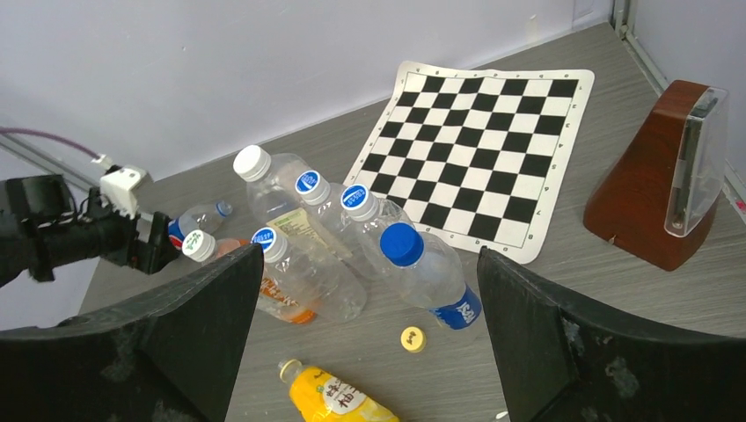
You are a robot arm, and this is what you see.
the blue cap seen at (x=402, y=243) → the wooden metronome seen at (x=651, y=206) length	10.2 inches
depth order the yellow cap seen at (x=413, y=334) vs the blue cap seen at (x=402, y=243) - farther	the yellow cap
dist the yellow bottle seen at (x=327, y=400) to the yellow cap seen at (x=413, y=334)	5.0 inches
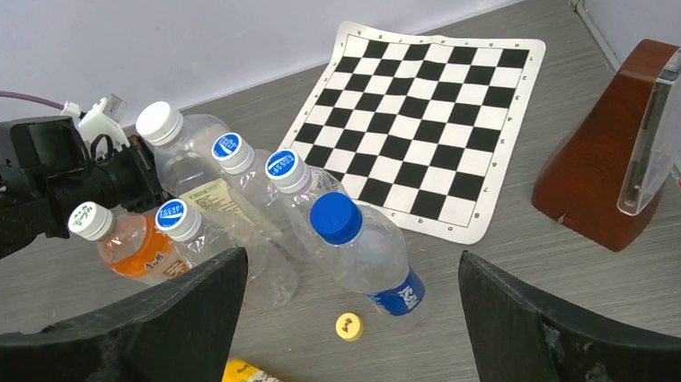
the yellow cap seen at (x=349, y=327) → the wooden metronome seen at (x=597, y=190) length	11.3 inches
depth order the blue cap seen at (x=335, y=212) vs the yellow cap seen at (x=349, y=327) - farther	the yellow cap
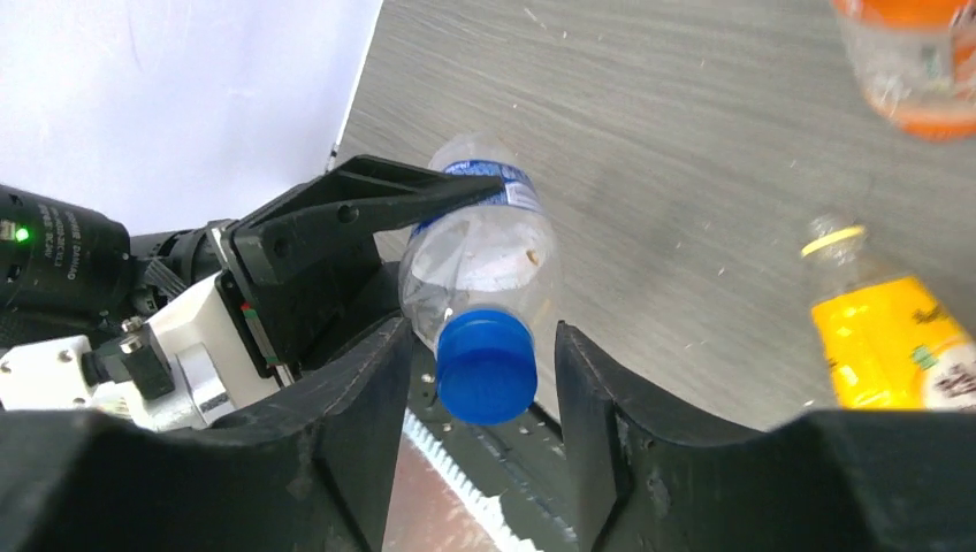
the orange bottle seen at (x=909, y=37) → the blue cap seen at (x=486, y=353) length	7.0 inches
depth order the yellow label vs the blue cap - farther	the yellow label
